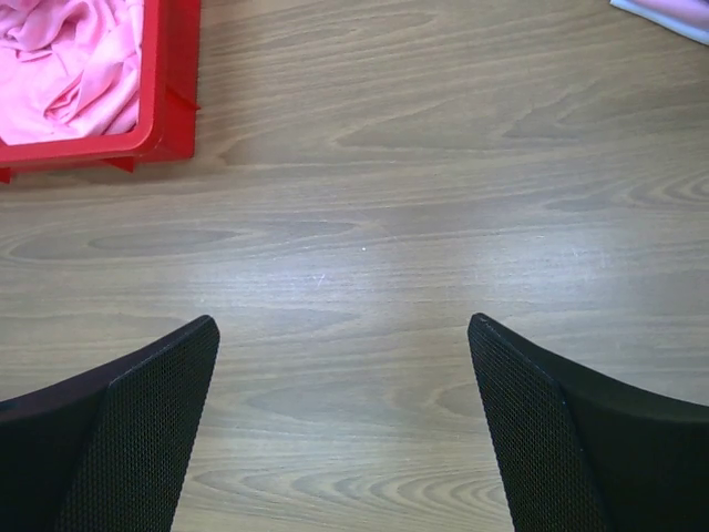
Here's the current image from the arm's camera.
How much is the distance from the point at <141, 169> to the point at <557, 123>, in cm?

about 36.2 cm

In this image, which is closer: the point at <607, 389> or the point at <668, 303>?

the point at <607, 389>

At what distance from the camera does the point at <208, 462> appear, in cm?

about 36.8 cm

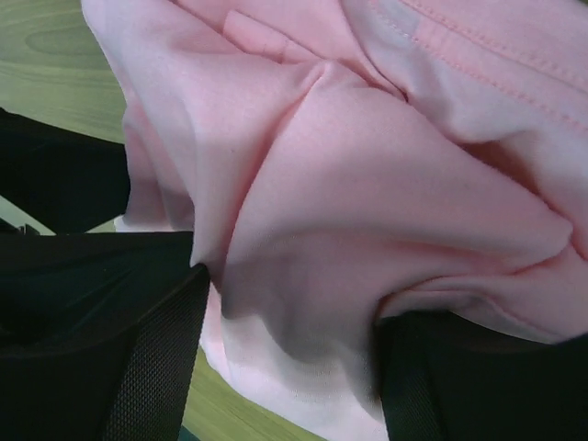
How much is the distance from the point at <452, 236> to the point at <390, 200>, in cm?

about 1.7 cm

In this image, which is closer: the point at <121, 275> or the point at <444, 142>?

the point at <444, 142>

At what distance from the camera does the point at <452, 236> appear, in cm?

about 8.9 cm

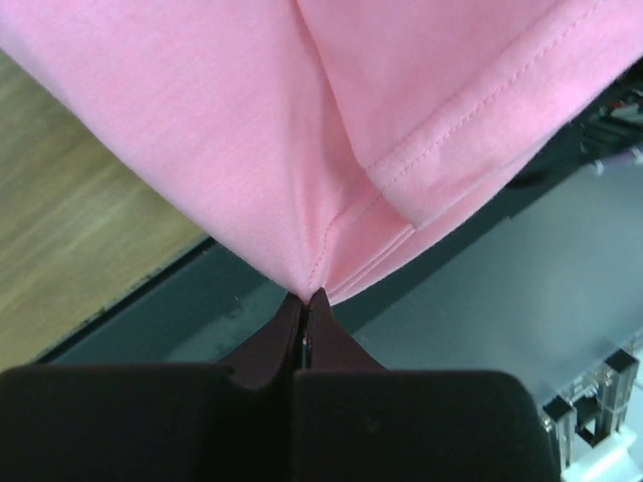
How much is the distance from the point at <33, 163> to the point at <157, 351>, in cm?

about 11.6 cm

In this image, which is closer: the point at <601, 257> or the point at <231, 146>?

the point at <231, 146>

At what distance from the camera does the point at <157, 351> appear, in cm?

about 21.8 cm

